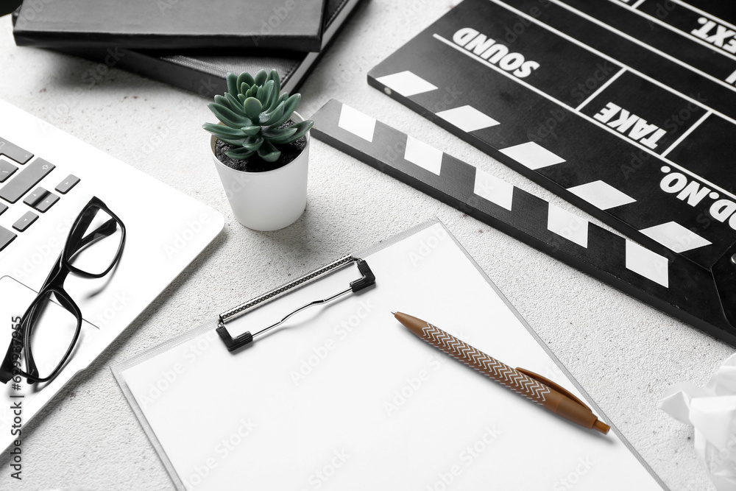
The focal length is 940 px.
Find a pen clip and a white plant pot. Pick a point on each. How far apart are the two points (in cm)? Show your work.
Pen clip: pixel (551, 385), depth ~ 50.8 cm
White plant pot: pixel (267, 191), depth ~ 55.0 cm
Gap across the image ~ 19.1 cm
Depth gap = 55.0 - 50.8 = 4.2 cm
Distance = sqrt(gap across the image**2 + depth gap**2) = sqrt(19.1**2 + 4.2**2) = 19.6 cm
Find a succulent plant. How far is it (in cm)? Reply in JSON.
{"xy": [256, 115], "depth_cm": 52.4}
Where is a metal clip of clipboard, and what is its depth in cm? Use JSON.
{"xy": [289, 288], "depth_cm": 54.7}
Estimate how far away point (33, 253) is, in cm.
55.9
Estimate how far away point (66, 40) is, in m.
0.655
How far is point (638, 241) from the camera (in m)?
0.582
